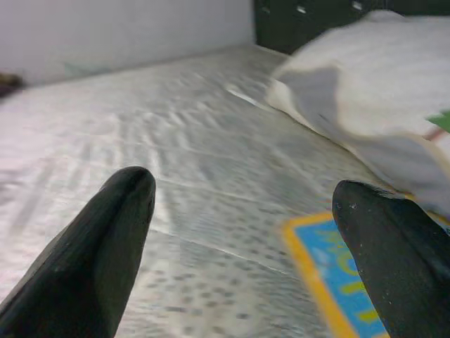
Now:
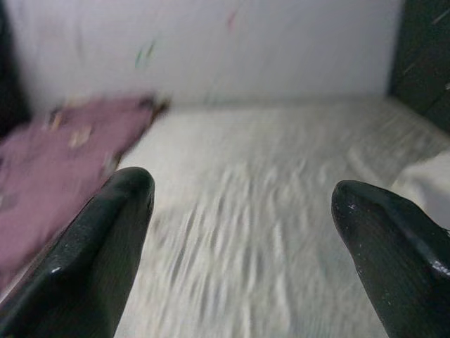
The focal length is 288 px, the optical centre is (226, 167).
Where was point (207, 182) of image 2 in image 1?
[70, 136]
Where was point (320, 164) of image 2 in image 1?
[198, 99]
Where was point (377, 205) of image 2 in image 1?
on the gripper
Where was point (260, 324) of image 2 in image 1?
hidden
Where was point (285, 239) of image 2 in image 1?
[164, 160]
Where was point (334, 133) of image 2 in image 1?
[209, 77]
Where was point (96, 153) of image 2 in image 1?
out of view
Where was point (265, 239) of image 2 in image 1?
[141, 165]
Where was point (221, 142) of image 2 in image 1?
[89, 103]
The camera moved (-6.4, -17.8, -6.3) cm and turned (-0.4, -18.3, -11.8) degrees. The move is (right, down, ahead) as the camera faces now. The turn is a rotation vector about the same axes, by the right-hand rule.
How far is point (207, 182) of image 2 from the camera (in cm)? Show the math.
Match in image 1: (70, 136)
Lens distortion: small
Corrected for the turn = (70, 136) rotated by (0.4, 18.3, 11.8) degrees = (182, 118)
Shift in y = 118 - 182 = -64 px
Pixels from centre = 118 - 167 = -49 px
Depth = (focal length * move down - pixels from centre * move ahead) / shift = (288 * (-17.8) - (-49) * (-6.3)) / (-64) = (-5126.4 - 308.7) / (-64) = -5435.1 / (-64) = 84.9 cm
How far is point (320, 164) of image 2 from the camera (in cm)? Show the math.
Match in image 1: (198, 99)
Lens distortion: small
Corrected for the turn = (198, 99) rotated by (0.4, 18.3, 11.8) degrees = (306, 100)
Shift in y = 100 - 164 = -64 px
Pixels from centre = 100 - 167 = -67 px
Depth = (focal length * move down - pixels from centre * move ahead) / shift = (288 * (-17.8) - (-67) * (-6.3)) / (-64) = (-5126.4 - 422.1) / (-64) = -5548.5 / (-64) = 86.7 cm
